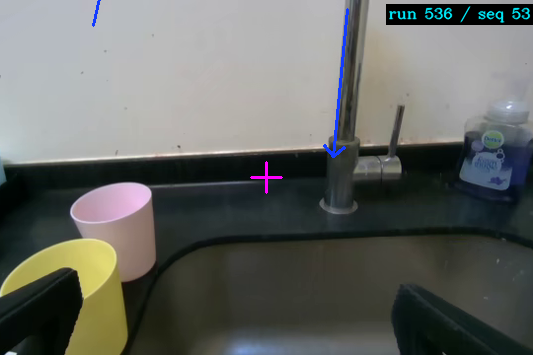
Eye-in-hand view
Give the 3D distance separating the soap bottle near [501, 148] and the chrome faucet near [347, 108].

Just about 0.177 m.

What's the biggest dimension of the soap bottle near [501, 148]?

I make the soap bottle near [501, 148] about 0.119 m.

